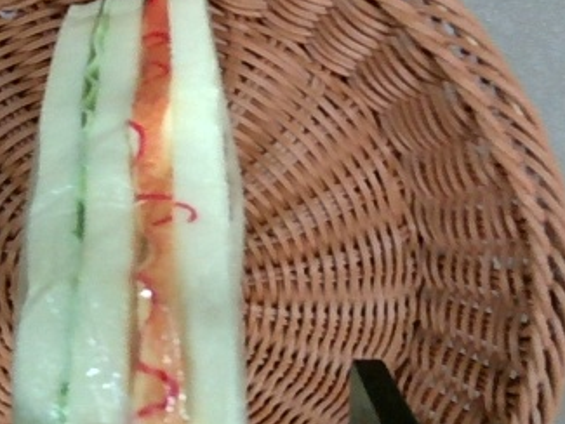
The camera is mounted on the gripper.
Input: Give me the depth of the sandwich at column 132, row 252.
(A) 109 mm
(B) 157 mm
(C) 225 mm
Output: (B) 157 mm
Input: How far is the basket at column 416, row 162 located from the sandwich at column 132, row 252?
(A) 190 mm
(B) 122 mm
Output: (B) 122 mm
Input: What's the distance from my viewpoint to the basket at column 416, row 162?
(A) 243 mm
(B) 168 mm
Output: (A) 243 mm
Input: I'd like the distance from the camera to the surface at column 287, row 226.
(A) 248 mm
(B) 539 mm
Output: (A) 248 mm
